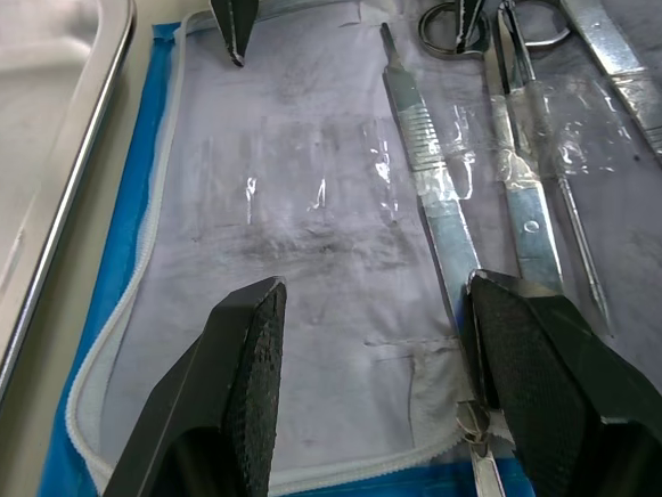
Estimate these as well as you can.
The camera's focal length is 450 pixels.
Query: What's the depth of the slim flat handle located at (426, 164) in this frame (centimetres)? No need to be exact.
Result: Approx. 12 centimetres.
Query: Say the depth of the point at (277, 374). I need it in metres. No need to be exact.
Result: Approx. 0.08 metres.
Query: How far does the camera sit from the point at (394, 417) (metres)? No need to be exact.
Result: Approx. 0.10 metres.
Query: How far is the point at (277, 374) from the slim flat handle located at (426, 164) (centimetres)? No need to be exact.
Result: Approx. 7 centimetres.
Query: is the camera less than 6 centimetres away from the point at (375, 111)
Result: No.
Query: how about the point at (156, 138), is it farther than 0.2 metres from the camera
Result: No.
